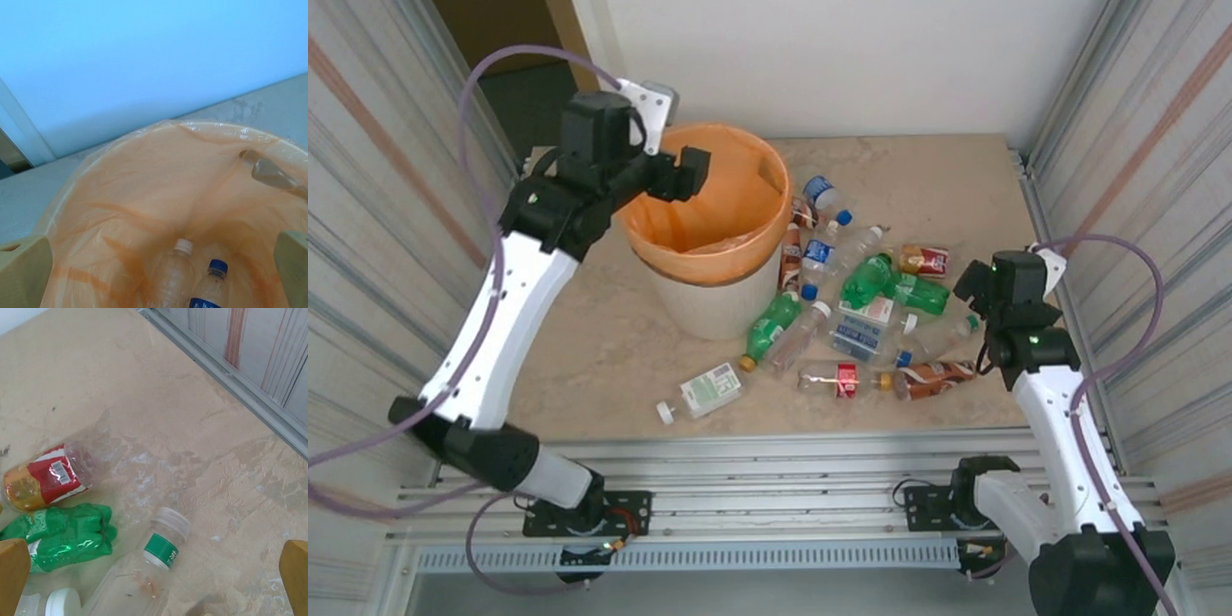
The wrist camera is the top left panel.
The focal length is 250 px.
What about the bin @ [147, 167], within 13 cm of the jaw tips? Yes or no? no
